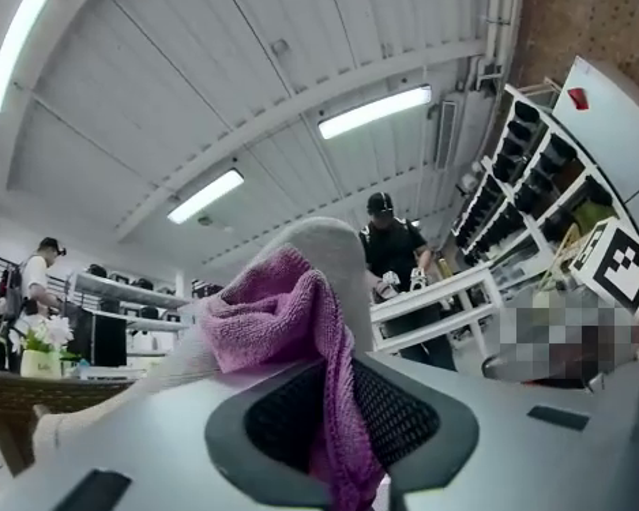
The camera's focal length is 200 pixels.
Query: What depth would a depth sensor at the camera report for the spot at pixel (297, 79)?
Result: Around 1.7 meters.
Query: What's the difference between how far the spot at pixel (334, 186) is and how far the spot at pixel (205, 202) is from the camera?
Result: Around 0.9 meters.
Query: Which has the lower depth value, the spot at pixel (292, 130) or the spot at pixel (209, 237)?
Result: The spot at pixel (292, 130).
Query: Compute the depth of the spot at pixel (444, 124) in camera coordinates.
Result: Around 2.2 meters.
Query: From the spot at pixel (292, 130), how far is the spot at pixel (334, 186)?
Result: Around 1.3 meters.
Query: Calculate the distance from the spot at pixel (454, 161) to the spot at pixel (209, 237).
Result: Around 4.5 meters.
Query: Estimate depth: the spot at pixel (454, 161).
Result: Around 2.8 meters.
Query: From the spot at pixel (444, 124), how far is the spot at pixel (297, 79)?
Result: Around 1.9 meters.
